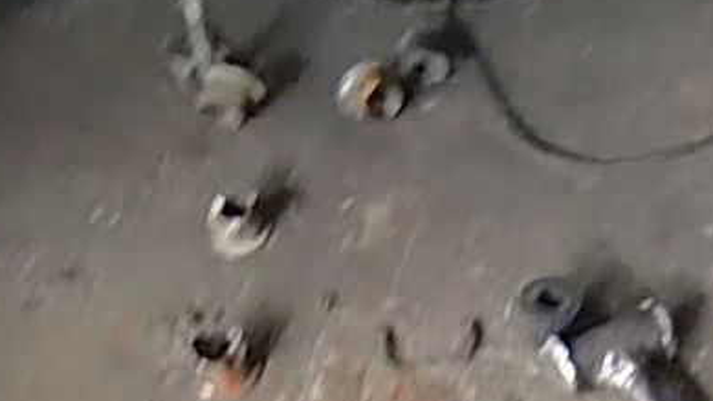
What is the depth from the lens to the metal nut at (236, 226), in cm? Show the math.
Edges: (205, 226), (274, 226)
Actual span across the line of sight ≈ 6.1 cm
Span in pixels = 274 − 205 = 69 px
Focal length ≈ 1150 px
Distance from the camera = focal length × actual span / span in pixels = 1150 × 6.1 / 69 = 101.7 cm
